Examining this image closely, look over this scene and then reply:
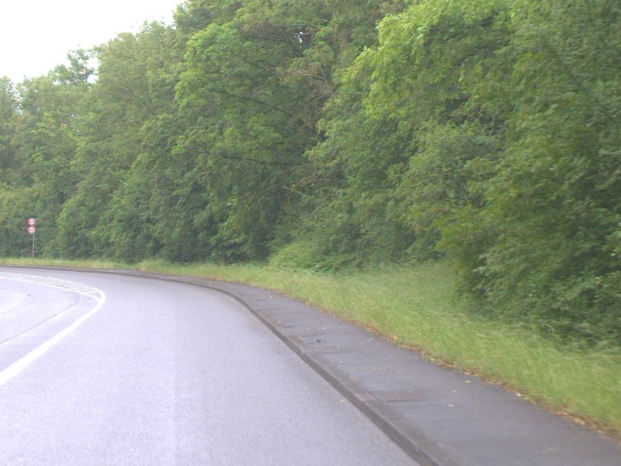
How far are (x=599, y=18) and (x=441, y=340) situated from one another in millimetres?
4380

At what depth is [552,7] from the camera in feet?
92.8

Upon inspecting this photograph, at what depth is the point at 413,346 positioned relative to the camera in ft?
87.2

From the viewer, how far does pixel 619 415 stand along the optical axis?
1495 cm

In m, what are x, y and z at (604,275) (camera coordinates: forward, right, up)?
(25.56, 3.66, -0.52)

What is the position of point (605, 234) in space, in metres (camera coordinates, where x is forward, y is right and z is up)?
(25.68, 3.70, -0.02)

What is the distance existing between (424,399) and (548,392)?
1156 mm

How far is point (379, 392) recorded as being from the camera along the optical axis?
18.9 m

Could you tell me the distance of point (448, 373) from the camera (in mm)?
21523

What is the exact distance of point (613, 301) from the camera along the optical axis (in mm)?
25071

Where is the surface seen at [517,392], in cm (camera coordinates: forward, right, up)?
(1855, 188, -144)

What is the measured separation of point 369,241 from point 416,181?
19391mm

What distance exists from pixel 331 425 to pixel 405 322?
13.0 meters

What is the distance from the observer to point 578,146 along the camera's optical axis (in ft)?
84.5

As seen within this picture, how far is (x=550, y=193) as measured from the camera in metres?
25.8

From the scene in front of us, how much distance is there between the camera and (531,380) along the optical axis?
1886 cm

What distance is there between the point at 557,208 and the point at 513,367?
6961 millimetres

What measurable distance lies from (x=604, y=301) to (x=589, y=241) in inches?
41.9
